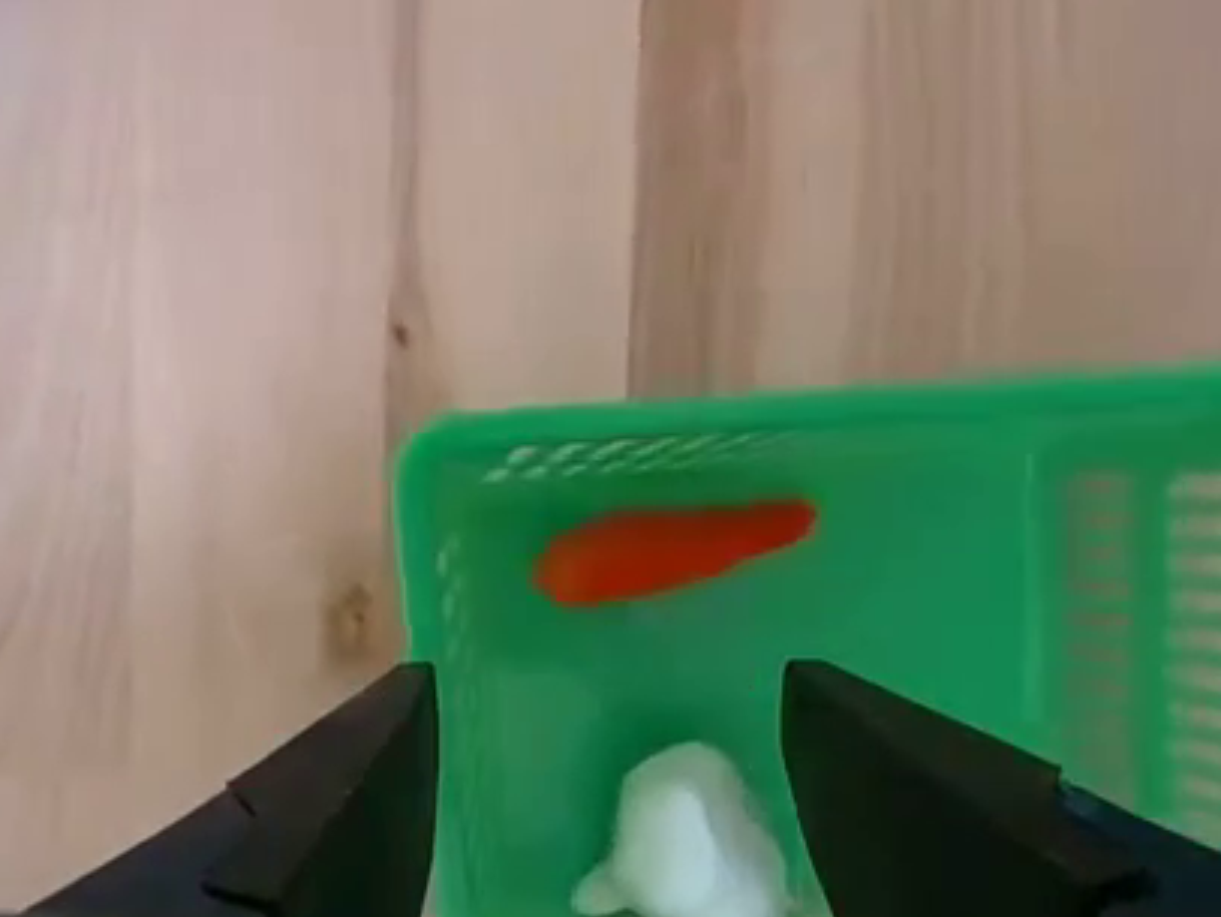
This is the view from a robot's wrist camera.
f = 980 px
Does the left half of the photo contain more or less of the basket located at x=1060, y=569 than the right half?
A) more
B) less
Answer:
B
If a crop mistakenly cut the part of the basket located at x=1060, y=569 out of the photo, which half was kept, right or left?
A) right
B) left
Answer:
B
